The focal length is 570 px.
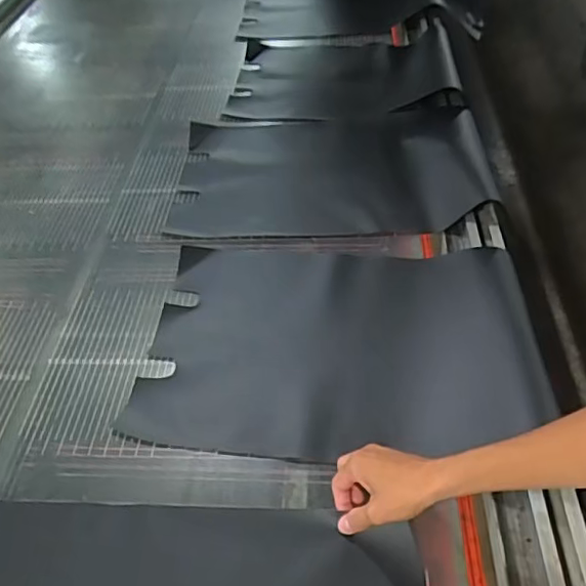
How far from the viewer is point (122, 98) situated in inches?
50.55

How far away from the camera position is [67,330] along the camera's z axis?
0.828 metres

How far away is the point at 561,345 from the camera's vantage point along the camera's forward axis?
1.674 m

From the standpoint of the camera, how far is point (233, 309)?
2.680 ft

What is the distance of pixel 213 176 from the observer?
1.048 metres

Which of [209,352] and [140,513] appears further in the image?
[209,352]

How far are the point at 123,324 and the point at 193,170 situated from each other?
361 mm

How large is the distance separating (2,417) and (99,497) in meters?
0.189

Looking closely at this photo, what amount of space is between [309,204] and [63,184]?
1.530 ft

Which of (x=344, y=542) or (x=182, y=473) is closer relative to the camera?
(x=344, y=542)

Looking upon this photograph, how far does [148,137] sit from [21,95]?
442 mm

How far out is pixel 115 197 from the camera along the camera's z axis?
103.4cm

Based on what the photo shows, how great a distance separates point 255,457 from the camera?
0.675 meters

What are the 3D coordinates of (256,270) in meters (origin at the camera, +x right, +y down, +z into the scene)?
(-0.056, -0.034, 0.883)

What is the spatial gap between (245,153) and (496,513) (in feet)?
2.538

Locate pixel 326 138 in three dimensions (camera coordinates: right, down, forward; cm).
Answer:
(6.4, -29.7, 109.8)

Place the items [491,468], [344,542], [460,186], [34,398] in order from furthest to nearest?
[460,186], [34,398], [344,542], [491,468]

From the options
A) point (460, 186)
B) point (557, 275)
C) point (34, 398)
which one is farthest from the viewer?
point (557, 275)

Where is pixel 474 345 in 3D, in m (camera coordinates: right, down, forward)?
(0.238, 0.069, 0.745)

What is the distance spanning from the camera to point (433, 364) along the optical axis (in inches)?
28.91

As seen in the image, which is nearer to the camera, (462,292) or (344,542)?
(344,542)

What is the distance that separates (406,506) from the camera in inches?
21.29

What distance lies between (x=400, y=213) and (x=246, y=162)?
1.003 feet
